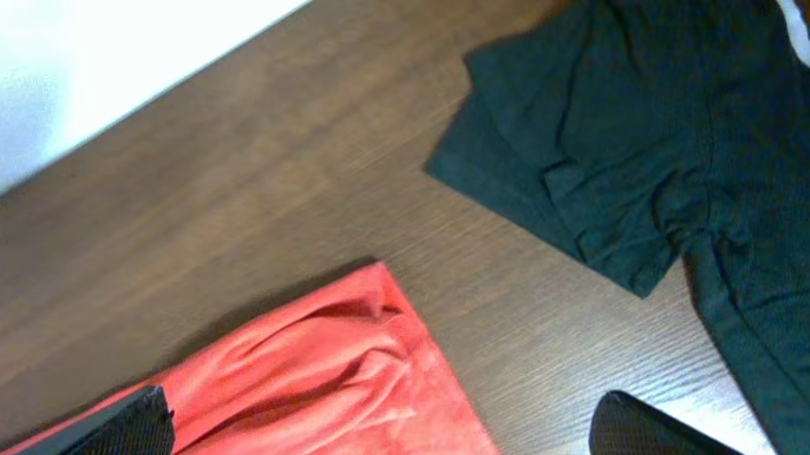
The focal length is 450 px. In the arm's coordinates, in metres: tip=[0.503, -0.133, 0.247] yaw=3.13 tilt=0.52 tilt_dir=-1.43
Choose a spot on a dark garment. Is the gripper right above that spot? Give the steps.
Dark garment: at (607, 138)
Where the gripper would land: (410, 321)
Error right in the image: about 0.151 m
Error up in the image: about 0.143 m
Image right, in the arm's axes = (cos(yaw), sin(yaw)) = (cos(3.13), sin(3.13)) = (-1.000, 0.012)
Image up, in the arm's axes = (-sin(yaw), cos(yaw)) = (-0.012, -1.000)
Move = error right * image right + error up * image up = 0.151 * (-1.000, 0.012) + 0.143 * (-0.012, -1.000) = (-0.153, -0.141) m
Target = tip + move = (0.503, -0.133) + (-0.153, -0.141) = (0.350, -0.274) m
Length of the move = sqrt((-0.153)^2 + (-0.141)^2) = 0.208 m
Lined up (within 0.02 m)? 0.208 >= 0.02, so no
